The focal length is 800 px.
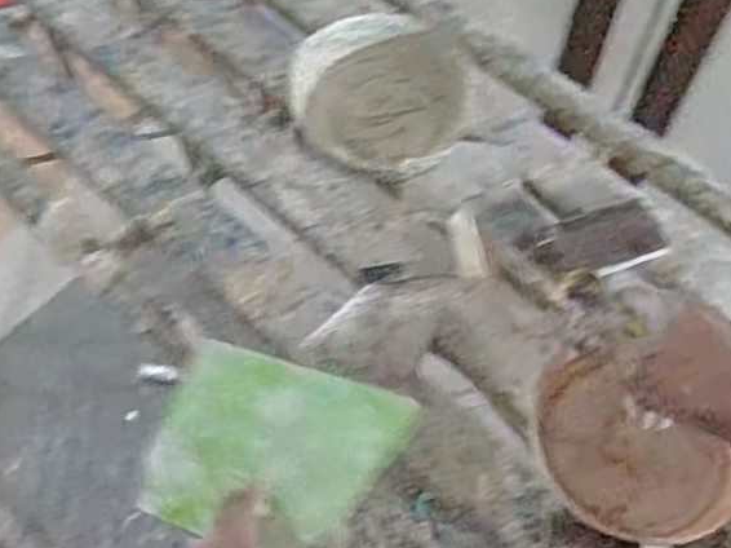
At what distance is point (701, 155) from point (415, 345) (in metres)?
1.118

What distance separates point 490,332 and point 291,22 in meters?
0.405

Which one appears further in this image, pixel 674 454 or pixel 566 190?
pixel 566 190

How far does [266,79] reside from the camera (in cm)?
83.6

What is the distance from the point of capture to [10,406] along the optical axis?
2.360 feet

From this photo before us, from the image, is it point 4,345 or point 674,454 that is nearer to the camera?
point 674,454

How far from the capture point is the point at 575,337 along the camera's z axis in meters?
0.492

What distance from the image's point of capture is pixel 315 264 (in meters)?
0.749

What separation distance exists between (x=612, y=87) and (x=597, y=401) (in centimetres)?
113.3

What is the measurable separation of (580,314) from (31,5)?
0.670 metres

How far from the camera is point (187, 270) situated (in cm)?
73.5

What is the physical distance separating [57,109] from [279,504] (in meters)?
0.502

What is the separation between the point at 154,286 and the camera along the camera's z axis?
28.71 inches

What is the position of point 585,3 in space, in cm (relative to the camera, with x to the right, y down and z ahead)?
(43.7, -53.7, 158.0)

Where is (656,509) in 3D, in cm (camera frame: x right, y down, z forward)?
(23.2, 18.8, 63.2)

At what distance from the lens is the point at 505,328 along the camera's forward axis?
70.2cm

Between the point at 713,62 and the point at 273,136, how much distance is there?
3.292 ft

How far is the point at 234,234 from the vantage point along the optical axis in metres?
0.751

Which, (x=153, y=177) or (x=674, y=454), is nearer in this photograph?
(x=674, y=454)

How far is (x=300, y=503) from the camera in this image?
501 millimetres

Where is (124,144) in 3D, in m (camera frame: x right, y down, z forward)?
(-0.234, -0.126, 0.784)
